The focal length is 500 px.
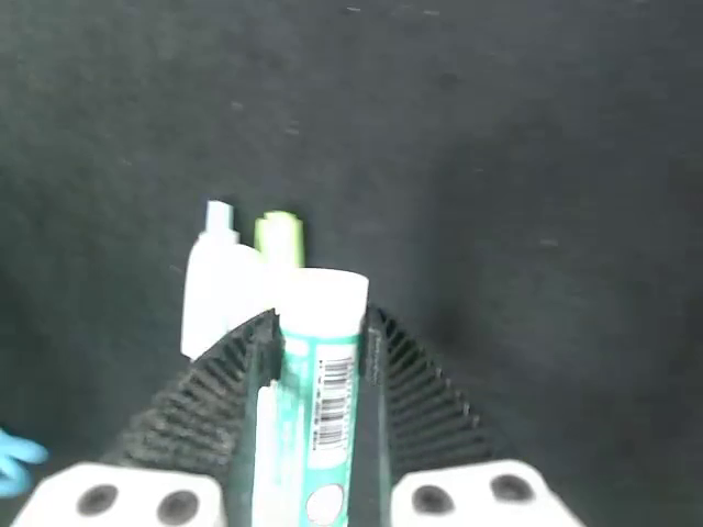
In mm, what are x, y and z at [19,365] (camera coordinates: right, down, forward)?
(-133, 44, 205)

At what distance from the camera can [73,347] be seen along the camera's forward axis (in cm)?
20.3

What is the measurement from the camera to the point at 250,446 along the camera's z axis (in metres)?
0.093

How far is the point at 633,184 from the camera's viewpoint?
18.3 cm

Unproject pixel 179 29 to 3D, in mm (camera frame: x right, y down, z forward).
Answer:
(-57, -80, 174)

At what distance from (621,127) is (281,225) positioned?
127mm

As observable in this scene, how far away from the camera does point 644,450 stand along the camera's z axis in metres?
0.206

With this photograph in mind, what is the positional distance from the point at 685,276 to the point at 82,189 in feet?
0.754

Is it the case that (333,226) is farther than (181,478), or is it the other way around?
(333,226)

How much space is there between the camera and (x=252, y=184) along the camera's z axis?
0.614 feet

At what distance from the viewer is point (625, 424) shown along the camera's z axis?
0.203 metres

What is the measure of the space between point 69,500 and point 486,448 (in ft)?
0.219

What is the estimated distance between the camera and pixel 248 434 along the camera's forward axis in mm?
93

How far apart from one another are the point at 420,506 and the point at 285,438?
0.217 feet

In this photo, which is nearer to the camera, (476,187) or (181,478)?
(181,478)

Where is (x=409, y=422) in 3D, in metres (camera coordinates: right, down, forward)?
(0.012, 0.031, 0.096)

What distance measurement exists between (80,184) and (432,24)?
0.140 m

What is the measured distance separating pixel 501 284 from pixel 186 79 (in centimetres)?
13.9

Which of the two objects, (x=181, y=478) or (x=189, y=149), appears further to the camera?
(x=189, y=149)

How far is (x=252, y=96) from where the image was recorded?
179mm

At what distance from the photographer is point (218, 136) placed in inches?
7.21
